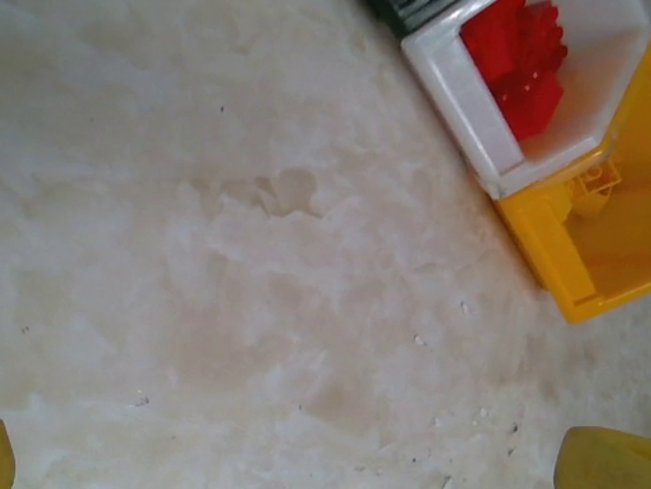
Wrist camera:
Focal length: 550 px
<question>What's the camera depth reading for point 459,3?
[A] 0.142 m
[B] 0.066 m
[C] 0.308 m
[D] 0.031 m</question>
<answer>C</answer>
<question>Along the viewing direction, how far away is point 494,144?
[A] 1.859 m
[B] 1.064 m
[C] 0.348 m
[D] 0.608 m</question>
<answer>C</answer>
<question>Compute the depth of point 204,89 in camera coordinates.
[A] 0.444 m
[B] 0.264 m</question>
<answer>B</answer>
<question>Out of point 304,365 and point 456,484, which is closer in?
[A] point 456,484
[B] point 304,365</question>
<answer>B</answer>
